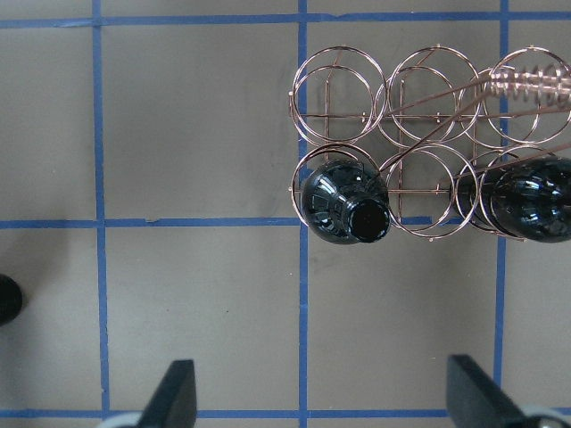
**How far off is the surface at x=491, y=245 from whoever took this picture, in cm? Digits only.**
49.3

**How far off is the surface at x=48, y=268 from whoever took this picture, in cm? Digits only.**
50.0

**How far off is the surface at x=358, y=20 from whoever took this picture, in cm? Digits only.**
48.0

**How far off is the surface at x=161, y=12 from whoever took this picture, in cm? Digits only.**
48.1

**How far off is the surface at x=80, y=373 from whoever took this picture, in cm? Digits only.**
50.7

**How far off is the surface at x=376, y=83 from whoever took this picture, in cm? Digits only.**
48.2

